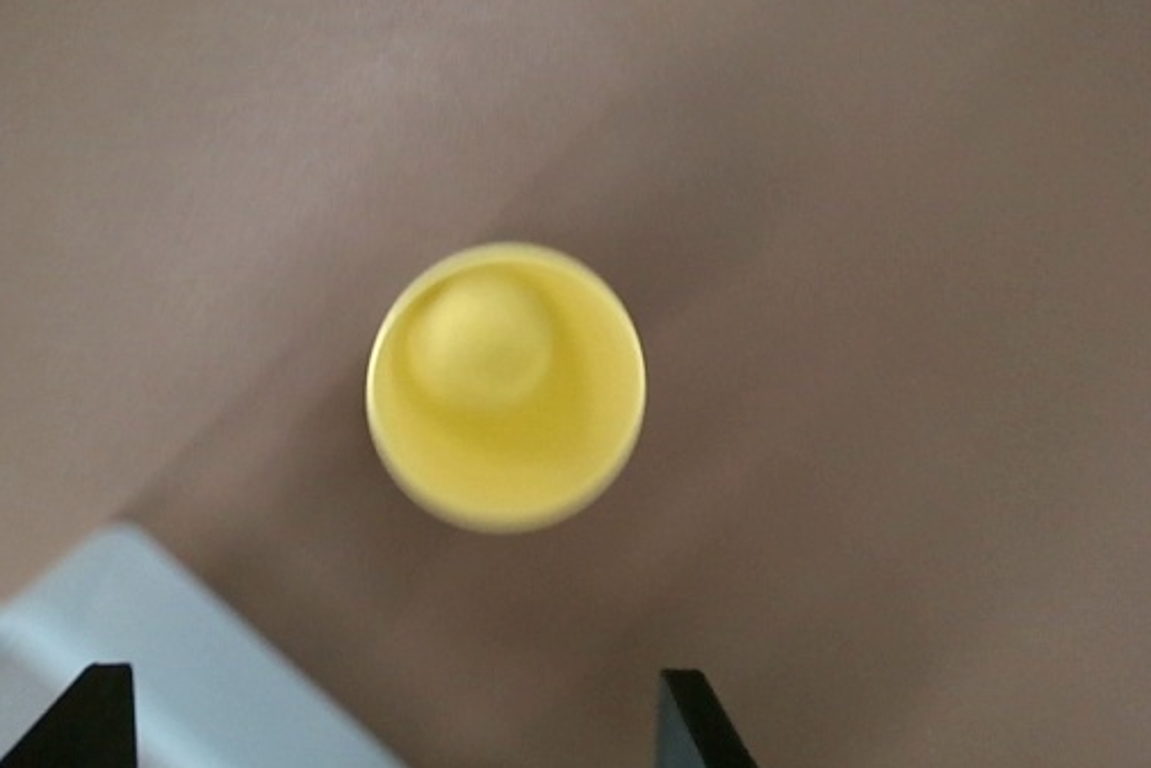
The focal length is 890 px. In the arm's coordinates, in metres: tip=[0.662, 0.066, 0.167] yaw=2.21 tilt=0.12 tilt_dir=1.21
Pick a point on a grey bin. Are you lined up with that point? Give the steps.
Grey bin: pixel (174, 671)
Going straight down, the gripper lands at: (399, 437)
Gap right in the picture: about -0.069 m
Gap up in the picture: about -0.049 m
Picture right, in the arm's axes = (cos(yaw), sin(yaw)) = (cos(2.21), sin(2.21)) = (-0.597, 0.803)
Picture up, in the arm's axes = (-sin(yaw), cos(yaw)) = (-0.803, -0.597)
Move = gap right * picture right + gap up * picture up = -0.069 * (-0.597, 0.803) + (-0.049) * (-0.803, -0.597) = (0.081, -0.026) m
Target = tip + move = (0.662, 0.066) + (0.081, -0.026) = (0.743, 0.040) m
Distance to move = sqrt(0.081^2 + (-0.026)^2) = 0.085 m
Lined up (within 0.02 m)? 0.085 >= 0.02, so no
